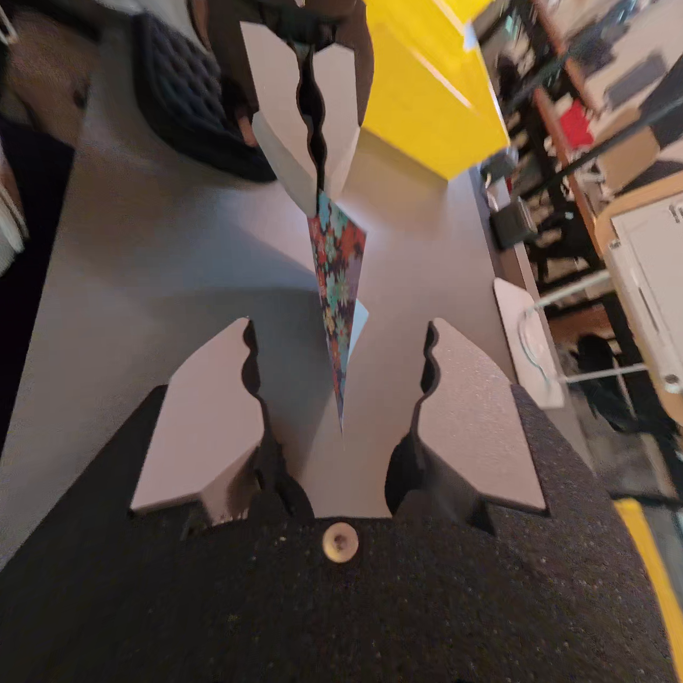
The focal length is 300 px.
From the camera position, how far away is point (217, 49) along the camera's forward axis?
5.64 inches

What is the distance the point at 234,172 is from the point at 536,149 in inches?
94.87

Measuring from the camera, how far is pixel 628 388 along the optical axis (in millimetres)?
1468

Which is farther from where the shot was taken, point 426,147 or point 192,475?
point 426,147

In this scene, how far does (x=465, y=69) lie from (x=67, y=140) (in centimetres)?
100.5

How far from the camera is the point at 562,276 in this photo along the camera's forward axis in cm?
182.5

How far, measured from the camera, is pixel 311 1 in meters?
0.153

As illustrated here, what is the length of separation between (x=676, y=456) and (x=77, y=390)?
73.46 inches

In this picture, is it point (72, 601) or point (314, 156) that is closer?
point (72, 601)

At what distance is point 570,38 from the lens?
2313mm

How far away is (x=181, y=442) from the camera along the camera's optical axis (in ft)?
0.234

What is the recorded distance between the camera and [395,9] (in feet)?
1.415

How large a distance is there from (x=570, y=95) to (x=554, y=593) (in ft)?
9.919

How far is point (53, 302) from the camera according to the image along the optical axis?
6.52 inches

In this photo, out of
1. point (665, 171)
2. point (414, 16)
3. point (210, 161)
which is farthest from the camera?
point (665, 171)

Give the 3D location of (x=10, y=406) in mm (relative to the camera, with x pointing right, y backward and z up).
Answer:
(-194, -178, -38)

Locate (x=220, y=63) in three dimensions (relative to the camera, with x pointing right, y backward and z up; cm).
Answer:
(-6.0, -14.6, 13.8)

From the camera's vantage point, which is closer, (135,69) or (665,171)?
(135,69)

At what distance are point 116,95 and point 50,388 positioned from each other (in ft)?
0.701

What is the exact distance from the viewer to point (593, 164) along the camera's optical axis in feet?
5.291

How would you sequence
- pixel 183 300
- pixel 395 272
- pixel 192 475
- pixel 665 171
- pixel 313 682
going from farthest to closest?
pixel 665 171, pixel 395 272, pixel 183 300, pixel 192 475, pixel 313 682

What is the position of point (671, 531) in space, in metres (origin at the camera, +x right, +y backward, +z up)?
(3.349, -2.987, -1.922)

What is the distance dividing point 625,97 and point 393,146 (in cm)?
302.6
